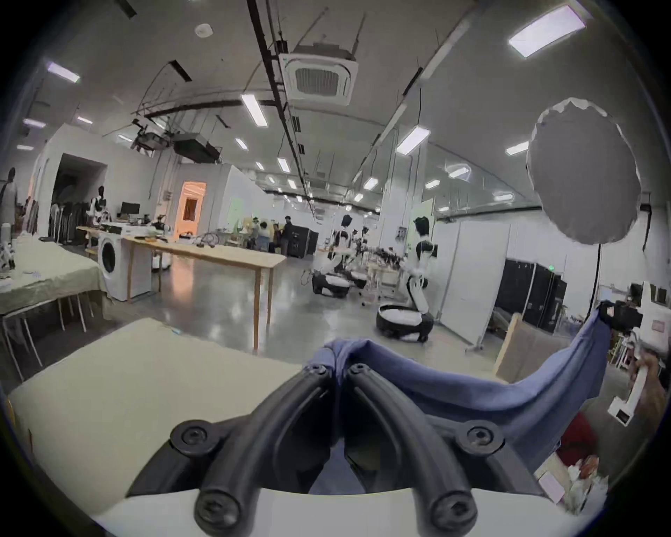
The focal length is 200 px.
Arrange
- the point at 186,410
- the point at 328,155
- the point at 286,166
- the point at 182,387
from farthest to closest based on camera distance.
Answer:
the point at 328,155
the point at 286,166
the point at 182,387
the point at 186,410

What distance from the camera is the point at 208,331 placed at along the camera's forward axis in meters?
1.598

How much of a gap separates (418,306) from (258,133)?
7.898m

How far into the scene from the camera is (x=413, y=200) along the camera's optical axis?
542.7 centimetres

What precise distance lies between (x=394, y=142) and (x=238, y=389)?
690.6cm

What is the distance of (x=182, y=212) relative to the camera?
18.424 feet

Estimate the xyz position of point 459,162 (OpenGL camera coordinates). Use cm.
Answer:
(459.2, 398.8, -577.0)

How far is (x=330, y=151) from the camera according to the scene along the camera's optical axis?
7.495 metres

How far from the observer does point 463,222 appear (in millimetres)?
2746

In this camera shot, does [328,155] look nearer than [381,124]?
No

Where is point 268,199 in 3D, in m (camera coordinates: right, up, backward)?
(-2.717, 2.849, -7.469)

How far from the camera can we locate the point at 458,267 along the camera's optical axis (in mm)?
2756

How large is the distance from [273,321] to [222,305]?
2.475 feet

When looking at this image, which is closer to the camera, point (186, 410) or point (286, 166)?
point (186, 410)

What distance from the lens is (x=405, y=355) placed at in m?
1.909

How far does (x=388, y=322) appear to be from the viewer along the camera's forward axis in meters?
2.210

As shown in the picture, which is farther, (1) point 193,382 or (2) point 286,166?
(2) point 286,166

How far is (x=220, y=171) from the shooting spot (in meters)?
5.504

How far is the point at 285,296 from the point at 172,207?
20.005 ft

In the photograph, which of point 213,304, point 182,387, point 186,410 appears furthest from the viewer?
point 213,304

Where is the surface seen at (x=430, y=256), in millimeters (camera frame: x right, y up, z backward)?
(1073, 149, -2095)

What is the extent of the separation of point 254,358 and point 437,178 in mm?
8537

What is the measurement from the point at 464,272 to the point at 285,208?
7020 mm
